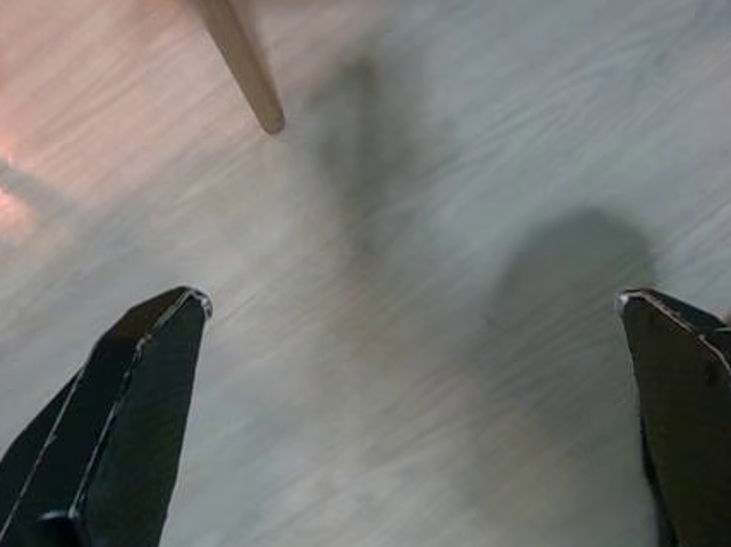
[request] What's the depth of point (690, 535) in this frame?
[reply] 8.8 cm
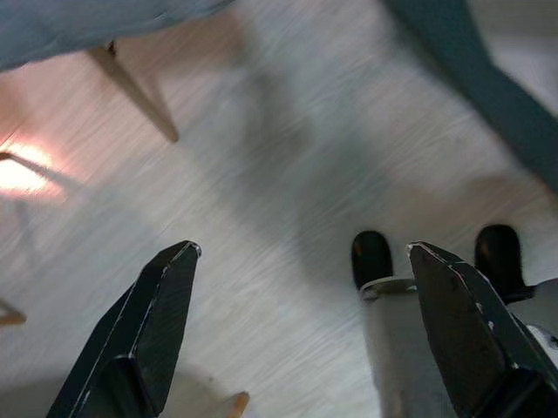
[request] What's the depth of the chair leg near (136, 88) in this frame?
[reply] 52.2 cm
